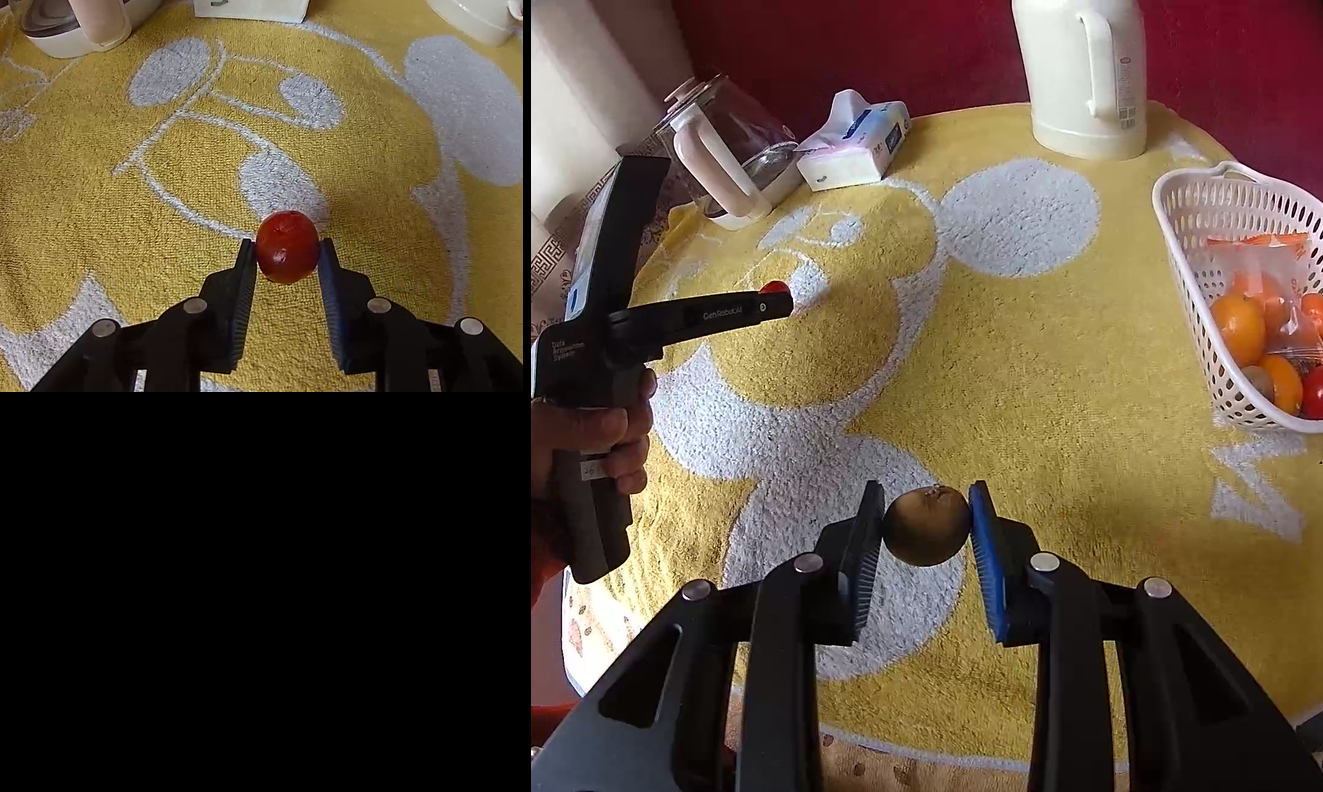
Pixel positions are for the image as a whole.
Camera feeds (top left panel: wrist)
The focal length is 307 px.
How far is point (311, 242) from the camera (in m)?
0.115
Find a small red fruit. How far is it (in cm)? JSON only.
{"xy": [286, 252], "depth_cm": 11.1}
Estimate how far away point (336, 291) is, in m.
0.089
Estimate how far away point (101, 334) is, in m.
0.064
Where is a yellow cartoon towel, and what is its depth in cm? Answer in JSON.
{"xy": [90, 189], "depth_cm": 14.8}
